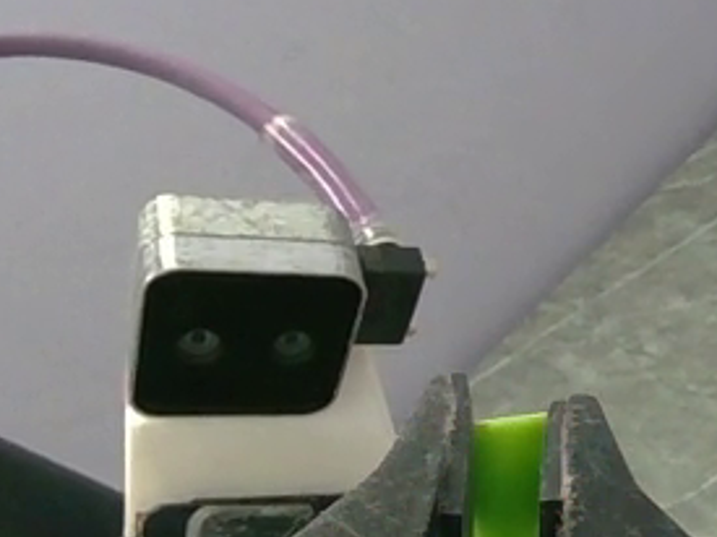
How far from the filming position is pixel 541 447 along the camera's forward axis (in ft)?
0.431

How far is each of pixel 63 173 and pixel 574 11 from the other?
1.234 ft

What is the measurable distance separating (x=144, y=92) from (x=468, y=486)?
2.096 feet

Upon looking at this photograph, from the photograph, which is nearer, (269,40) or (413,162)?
(269,40)

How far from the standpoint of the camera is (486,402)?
0.784m

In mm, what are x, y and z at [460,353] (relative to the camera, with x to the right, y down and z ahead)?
(78, 63, 844)

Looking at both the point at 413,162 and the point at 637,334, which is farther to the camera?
the point at 413,162

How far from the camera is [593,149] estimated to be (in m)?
0.856

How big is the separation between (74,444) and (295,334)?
55.3cm

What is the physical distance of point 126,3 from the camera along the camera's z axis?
0.721 metres

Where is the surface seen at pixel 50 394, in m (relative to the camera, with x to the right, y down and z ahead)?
(-0.184, 0.078, 0.742)

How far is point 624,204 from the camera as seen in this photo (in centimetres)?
87.5

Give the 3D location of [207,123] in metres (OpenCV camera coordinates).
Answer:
(-0.092, -0.092, 0.750)

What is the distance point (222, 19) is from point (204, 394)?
54.0 centimetres

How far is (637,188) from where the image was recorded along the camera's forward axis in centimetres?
87.7

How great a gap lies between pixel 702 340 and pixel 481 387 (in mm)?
179

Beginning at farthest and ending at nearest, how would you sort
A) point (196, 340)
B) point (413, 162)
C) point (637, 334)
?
point (413, 162)
point (637, 334)
point (196, 340)

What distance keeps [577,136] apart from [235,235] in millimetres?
658

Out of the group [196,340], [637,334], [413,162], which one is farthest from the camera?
[413,162]

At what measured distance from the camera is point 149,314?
0.222 m

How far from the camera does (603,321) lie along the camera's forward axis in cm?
76.8

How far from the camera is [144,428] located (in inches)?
9.38

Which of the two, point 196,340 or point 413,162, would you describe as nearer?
point 196,340
